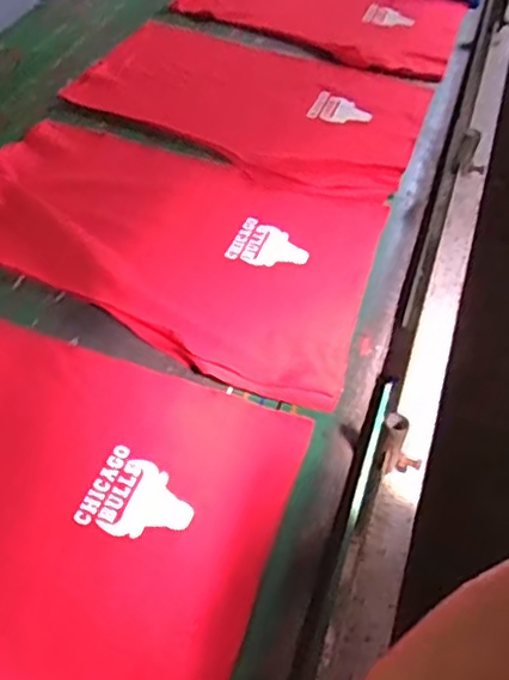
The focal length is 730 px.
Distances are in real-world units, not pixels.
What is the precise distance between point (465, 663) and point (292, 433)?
0.306 m

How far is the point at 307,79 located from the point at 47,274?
57.3cm

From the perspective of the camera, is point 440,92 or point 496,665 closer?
point 496,665

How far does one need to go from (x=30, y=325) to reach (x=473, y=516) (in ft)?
4.367

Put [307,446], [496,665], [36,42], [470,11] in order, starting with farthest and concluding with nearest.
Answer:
1. [470,11]
2. [36,42]
3. [307,446]
4. [496,665]

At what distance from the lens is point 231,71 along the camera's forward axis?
1085 mm

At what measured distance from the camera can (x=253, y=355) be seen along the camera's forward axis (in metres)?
0.716

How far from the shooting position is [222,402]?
2.220 feet

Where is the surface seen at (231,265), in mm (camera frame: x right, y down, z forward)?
(-27, -82, 818)

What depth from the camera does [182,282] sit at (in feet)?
2.502

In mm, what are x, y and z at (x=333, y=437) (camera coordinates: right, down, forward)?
(71, 89, 678)

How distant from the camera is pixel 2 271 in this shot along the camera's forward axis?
0.748 metres

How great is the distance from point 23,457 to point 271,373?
0.803ft

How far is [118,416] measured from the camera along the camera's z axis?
0.649 metres

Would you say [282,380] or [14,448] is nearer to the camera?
[14,448]

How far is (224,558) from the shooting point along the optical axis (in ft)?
1.888

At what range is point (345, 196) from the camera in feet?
3.032

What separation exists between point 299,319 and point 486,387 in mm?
1242

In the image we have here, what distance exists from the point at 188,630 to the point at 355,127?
0.747m

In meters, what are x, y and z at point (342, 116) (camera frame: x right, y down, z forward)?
(0.123, -0.318, 1.070)

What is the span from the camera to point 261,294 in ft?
2.567

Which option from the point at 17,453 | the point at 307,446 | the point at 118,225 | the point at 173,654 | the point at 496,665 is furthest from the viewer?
the point at 118,225

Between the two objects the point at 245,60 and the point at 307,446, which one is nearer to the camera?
the point at 307,446
